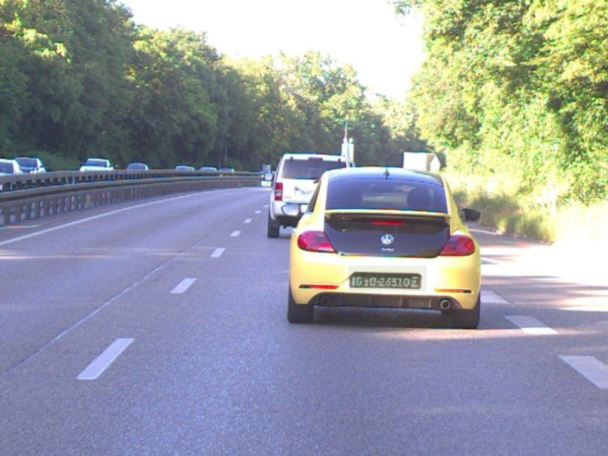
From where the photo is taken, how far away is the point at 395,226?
74.0ft

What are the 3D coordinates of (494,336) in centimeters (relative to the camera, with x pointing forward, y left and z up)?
(2236, -165, -94)

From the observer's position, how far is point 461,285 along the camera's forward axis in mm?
22359

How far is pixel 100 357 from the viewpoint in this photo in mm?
18875

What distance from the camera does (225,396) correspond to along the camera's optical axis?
16356 millimetres

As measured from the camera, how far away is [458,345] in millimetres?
21401

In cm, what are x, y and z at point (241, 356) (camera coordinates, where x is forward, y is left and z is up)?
(1936, 46, -95)

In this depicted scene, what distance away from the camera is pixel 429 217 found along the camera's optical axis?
22642 millimetres

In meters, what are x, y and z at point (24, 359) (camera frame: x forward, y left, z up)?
(18.74, 2.03, -0.95)

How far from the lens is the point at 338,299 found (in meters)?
22.6

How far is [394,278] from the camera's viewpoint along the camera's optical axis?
22377mm

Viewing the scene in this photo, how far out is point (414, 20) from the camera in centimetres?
7546
